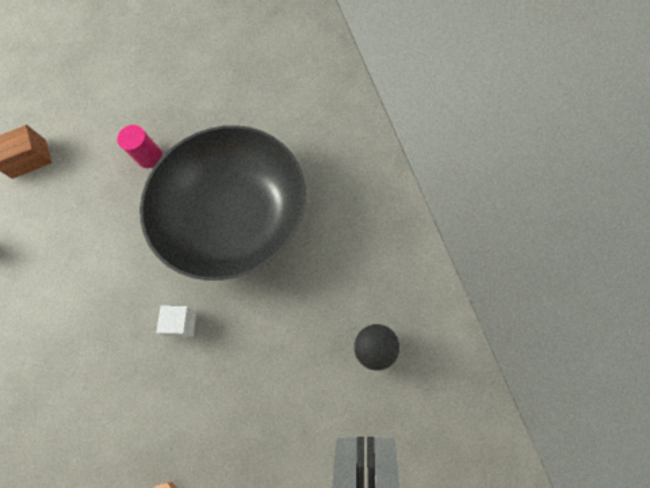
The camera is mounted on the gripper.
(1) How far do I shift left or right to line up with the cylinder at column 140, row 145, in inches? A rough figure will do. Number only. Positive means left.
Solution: 9
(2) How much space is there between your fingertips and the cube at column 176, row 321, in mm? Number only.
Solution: 336
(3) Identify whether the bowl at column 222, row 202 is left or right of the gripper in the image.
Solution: left
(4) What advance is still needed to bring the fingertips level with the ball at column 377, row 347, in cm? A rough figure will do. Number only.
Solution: 25
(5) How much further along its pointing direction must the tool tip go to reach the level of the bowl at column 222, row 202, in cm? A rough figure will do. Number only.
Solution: 36
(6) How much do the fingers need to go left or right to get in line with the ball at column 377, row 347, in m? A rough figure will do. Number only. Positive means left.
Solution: -0.01
